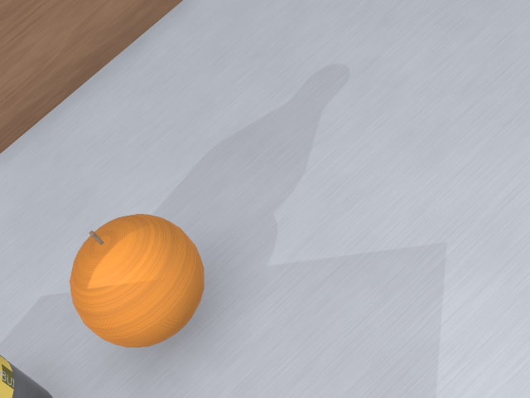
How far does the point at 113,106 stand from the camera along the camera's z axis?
689 mm

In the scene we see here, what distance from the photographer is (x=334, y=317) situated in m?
0.412

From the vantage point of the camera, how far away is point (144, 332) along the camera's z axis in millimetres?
425

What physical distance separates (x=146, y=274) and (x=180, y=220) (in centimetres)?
12.0

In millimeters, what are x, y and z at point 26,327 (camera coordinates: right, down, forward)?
(-166, 89, 536)

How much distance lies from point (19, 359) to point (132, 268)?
0.154 meters

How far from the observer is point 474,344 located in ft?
1.187

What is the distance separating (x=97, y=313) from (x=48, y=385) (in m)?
0.095

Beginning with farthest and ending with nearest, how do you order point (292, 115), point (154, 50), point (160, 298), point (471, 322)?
point (154, 50)
point (292, 115)
point (160, 298)
point (471, 322)

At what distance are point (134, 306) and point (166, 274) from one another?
0.024m

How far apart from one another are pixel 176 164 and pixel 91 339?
0.497ft

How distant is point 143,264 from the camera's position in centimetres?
41.7

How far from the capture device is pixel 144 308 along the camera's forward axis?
416mm

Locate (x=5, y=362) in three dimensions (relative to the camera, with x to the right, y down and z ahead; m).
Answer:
(-0.151, 0.095, 0.447)

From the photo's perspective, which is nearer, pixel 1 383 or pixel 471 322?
pixel 471 322

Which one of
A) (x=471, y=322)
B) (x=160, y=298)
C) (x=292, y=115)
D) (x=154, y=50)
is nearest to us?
(x=471, y=322)

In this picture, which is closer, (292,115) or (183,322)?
(183,322)

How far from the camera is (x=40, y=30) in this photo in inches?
27.95

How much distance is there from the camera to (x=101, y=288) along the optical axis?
41.7 cm

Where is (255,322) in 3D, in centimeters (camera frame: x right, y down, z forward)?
(-0.5, 7.1, 43.7)

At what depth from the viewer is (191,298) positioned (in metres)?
0.435

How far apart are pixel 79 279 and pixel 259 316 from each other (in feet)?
0.338

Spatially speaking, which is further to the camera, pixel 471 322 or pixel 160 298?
pixel 160 298
